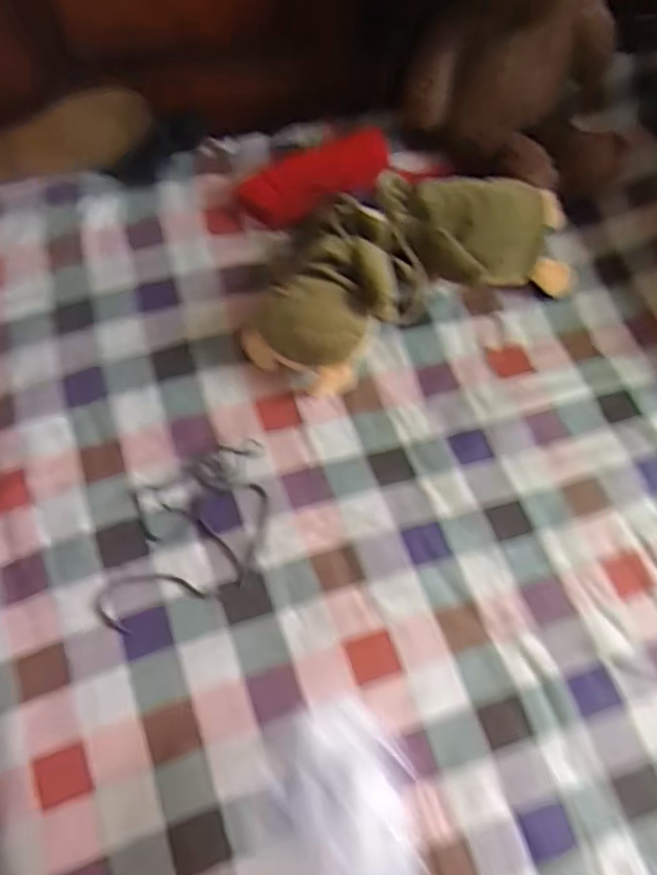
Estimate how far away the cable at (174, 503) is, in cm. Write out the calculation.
Opposite edges: (93, 597), (267, 518)
Real span ≈ 20.8 cm
Span in the image = sqrt((267 - 93)^2 + (597 - 518)^2) = 191 px
Focal length ≈ 610 px
Distance = focal length * real span / span in the image = 610 * 20.8 / 191 = 66.4 cm
